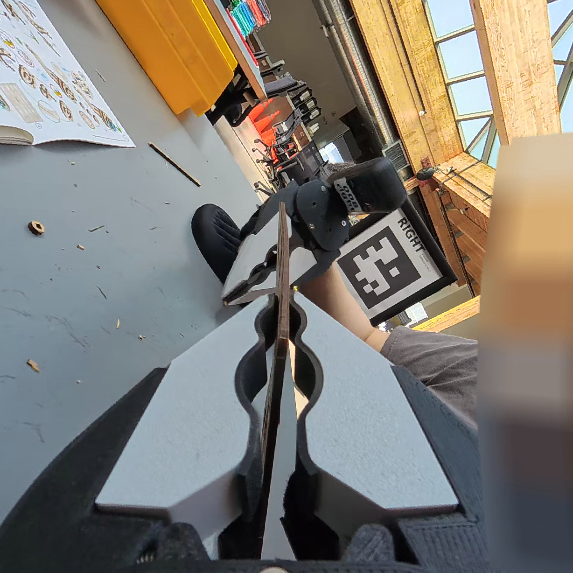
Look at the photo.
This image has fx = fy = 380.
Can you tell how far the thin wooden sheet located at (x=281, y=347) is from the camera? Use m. About 0.125 m.
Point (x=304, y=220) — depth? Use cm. Maybe 37.5 cm.
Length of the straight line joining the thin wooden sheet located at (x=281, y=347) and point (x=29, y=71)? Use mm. Looks like 275 mm.
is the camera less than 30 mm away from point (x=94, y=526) Nope.
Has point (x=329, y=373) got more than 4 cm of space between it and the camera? Yep.
